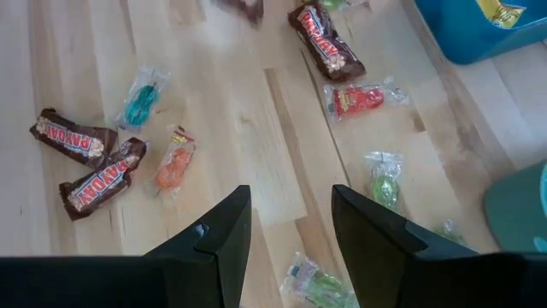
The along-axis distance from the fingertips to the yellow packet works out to nineteen centimetres.
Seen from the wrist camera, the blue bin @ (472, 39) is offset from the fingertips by sixteen centimetres right.
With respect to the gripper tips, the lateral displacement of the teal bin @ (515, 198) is sixteen centimetres right.
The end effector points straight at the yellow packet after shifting twenty-one centimetres right and nine centimetres up.
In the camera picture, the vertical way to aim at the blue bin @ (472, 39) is up.
